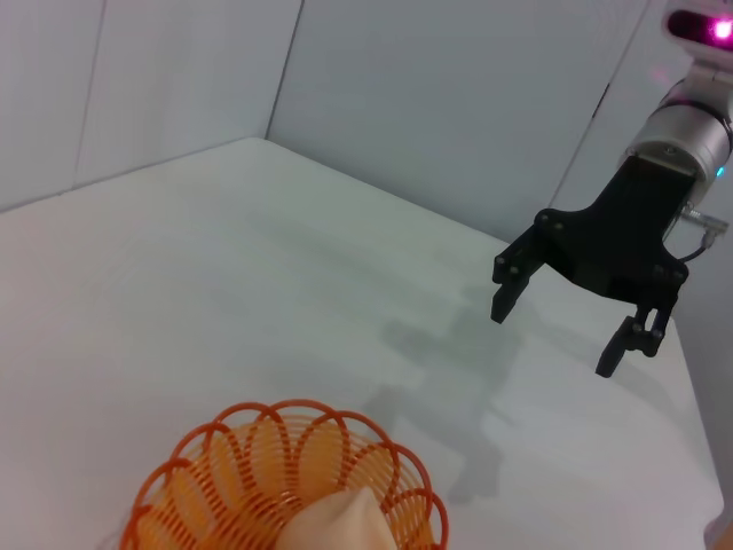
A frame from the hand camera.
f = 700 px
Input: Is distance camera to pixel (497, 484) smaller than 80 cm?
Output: Yep.
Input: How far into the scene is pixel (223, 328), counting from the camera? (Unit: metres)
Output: 0.516 m.
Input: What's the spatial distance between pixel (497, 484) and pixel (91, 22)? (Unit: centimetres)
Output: 44.8 cm.
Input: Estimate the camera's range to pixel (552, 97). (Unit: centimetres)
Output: 83.2 cm.
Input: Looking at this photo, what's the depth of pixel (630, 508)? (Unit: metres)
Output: 0.502 m.
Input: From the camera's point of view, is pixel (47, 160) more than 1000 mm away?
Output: Nope.
